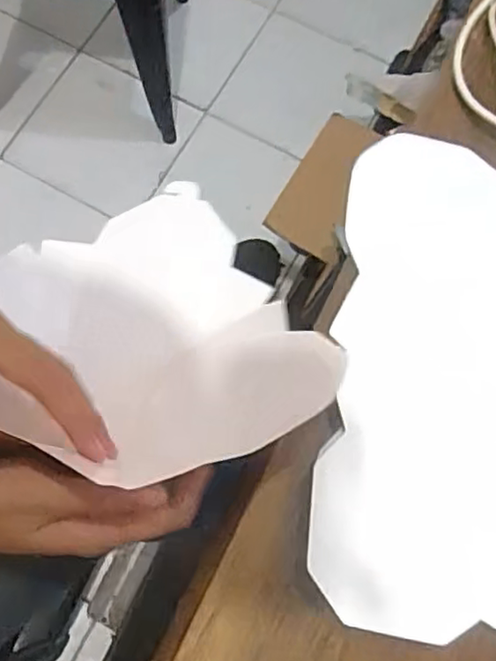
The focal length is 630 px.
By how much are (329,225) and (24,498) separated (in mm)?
604

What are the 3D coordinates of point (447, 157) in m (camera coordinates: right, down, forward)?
(0.106, -0.096, 0.371)

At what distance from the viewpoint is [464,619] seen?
30.6 cm

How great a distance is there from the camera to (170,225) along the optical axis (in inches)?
16.97

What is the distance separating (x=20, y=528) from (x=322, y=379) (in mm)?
155

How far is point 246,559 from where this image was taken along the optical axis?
0.30 meters

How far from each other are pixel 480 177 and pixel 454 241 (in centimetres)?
3.8

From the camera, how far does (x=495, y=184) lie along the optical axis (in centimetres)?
37.7

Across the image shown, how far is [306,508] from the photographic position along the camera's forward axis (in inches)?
12.03

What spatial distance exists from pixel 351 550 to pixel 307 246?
22.01 inches

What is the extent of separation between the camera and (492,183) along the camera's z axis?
1.235 ft

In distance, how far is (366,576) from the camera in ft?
0.98

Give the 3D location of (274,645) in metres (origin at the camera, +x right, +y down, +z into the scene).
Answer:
(0.009, 0.143, 0.292)

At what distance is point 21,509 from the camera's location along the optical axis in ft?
0.91

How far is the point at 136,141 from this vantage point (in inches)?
47.16

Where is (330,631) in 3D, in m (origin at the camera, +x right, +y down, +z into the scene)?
(0.034, 0.136, 0.295)
